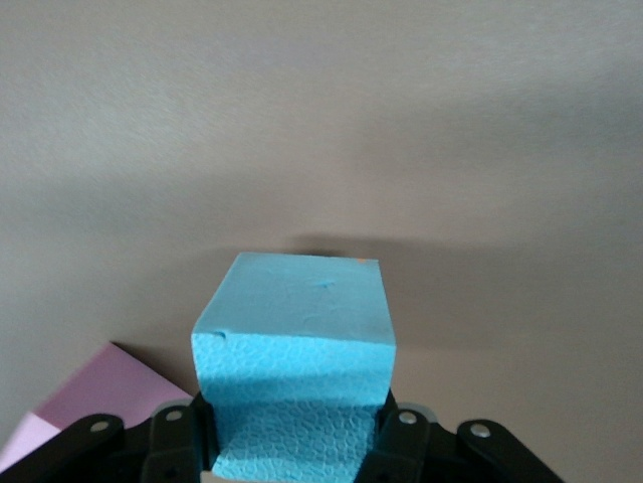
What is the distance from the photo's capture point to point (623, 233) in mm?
189

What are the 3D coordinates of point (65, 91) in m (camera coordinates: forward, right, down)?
(0.186, -0.125, -0.075)

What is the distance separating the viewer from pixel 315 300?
0.129 meters

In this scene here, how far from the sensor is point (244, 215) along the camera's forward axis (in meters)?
0.199

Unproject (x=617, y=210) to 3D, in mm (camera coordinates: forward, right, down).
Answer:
(186, 141, -17)

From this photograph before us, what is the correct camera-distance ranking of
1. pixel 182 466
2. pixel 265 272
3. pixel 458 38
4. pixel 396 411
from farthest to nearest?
pixel 458 38 → pixel 265 272 → pixel 396 411 → pixel 182 466

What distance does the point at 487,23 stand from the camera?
0.543 feet

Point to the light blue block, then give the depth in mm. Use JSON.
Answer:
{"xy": [296, 347], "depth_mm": 112}

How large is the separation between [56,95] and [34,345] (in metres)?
0.149

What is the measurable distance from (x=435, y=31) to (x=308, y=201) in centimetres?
9.4

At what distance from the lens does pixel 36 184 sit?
0.662ft

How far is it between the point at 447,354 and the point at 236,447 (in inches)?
5.23

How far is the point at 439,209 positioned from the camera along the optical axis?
0.191m

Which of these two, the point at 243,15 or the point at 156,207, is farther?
the point at 156,207

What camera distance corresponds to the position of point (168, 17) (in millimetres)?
173

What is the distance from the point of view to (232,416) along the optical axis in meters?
0.121

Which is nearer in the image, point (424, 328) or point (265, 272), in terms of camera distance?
point (265, 272)

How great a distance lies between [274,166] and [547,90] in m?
0.128
